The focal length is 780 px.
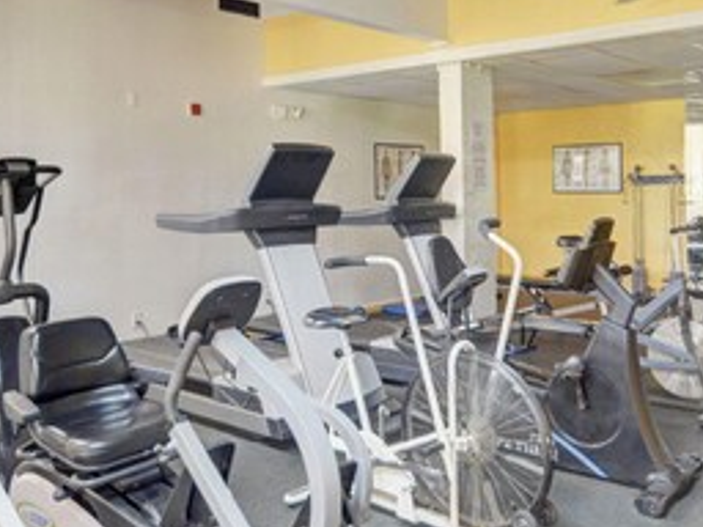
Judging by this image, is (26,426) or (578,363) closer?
(26,426)

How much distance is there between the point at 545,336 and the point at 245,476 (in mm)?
4011

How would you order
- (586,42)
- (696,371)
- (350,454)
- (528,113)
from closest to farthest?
(350,454)
(696,371)
(586,42)
(528,113)

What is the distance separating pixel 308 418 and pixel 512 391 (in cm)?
117

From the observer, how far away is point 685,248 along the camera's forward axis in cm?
837

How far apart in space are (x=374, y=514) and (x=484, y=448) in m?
0.66

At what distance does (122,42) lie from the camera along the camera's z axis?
660cm

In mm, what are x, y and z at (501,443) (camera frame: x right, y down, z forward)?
(629, 726, 3330)

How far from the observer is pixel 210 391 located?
5.50 m

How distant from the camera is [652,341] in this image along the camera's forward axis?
483cm

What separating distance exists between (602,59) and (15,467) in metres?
5.28

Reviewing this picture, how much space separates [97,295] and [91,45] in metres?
2.09

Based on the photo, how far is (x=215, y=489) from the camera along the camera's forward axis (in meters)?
2.28

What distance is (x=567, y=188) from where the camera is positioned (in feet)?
33.4

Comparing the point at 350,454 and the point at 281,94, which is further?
the point at 281,94

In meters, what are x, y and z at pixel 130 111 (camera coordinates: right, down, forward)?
(-1.92, -1.36, 6.71)

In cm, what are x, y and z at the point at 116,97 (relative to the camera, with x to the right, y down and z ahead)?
(-201, -145, 660)

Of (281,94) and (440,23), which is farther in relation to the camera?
(281,94)

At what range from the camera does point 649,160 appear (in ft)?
32.2

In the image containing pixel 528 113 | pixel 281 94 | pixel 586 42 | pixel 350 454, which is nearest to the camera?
pixel 350 454

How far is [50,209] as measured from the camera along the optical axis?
622 centimetres

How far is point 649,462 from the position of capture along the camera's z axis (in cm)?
369

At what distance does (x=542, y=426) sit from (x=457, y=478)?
42 centimetres
